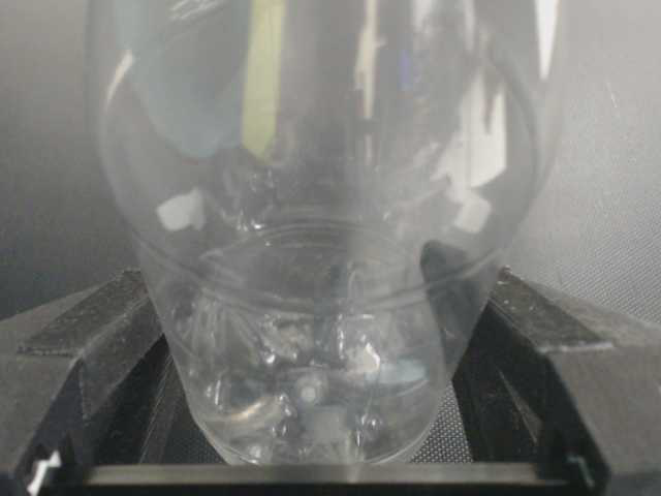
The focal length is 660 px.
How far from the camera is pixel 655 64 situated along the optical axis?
227mm

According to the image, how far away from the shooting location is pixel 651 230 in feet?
0.63

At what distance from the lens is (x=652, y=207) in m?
0.20

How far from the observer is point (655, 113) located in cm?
21.4
